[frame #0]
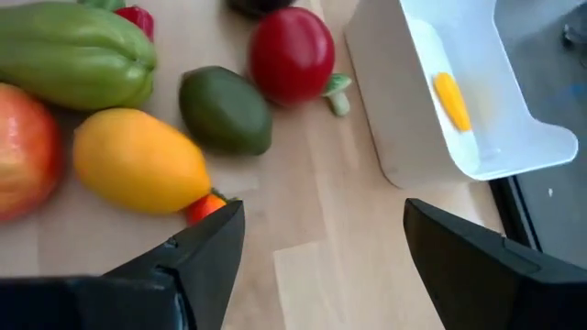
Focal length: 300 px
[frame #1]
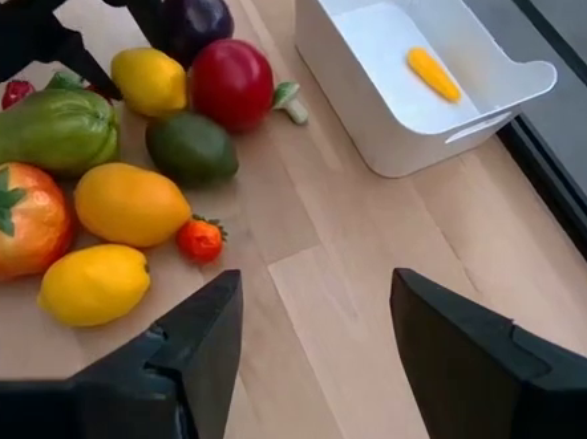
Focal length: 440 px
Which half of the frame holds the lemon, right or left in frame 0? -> left
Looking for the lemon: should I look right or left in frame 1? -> left
